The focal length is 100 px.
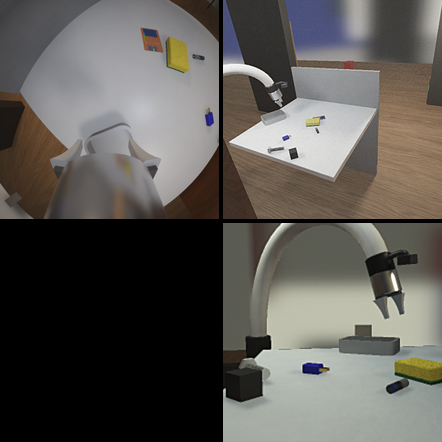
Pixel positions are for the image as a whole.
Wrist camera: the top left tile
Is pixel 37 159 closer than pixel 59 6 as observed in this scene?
No

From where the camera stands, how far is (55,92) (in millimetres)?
238

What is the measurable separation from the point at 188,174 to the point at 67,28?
61.4 cm

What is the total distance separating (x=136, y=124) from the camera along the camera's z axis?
0.729 feet

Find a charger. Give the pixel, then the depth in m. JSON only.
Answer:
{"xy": [209, 118], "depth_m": 0.186}

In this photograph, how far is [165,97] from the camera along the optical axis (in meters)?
0.215

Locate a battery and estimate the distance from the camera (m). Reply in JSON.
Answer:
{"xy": [198, 57], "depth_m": 0.189}

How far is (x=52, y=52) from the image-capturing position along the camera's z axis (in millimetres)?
239

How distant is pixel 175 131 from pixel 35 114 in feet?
4.113

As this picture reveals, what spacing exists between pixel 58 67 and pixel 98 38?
0.447 feet

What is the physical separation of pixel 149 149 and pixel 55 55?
14.27 inches

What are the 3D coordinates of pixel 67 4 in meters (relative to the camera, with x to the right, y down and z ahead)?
(-0.120, -0.312, 0.162)

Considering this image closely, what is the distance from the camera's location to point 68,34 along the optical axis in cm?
23.4

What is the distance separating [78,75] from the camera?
23.2cm

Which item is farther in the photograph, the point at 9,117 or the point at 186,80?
the point at 9,117

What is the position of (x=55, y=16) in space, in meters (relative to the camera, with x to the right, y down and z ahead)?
(-0.152, -0.273, 0.172)

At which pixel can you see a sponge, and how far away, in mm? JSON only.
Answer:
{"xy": [177, 55], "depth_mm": 183}

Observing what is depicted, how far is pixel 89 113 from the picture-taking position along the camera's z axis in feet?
0.757

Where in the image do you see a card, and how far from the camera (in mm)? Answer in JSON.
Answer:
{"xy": [151, 40], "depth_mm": 214}

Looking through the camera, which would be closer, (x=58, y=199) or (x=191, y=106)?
(x=58, y=199)

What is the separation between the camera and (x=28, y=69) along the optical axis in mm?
234
